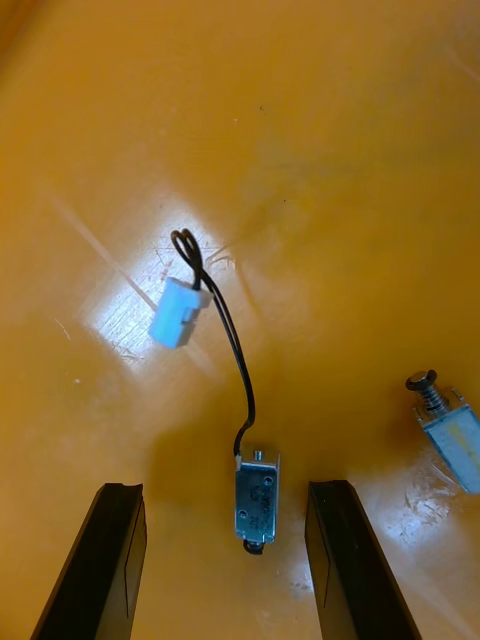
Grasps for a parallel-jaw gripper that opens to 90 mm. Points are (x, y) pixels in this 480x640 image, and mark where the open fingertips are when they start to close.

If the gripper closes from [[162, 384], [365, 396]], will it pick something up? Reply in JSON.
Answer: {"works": false, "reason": "misses"}

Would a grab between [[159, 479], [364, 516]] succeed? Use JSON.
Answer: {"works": true}

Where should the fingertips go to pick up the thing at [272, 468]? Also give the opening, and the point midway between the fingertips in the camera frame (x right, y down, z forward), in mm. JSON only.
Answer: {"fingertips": [[201, 490], [319, 503]], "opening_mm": 32, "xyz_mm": [8, 50, 105]}

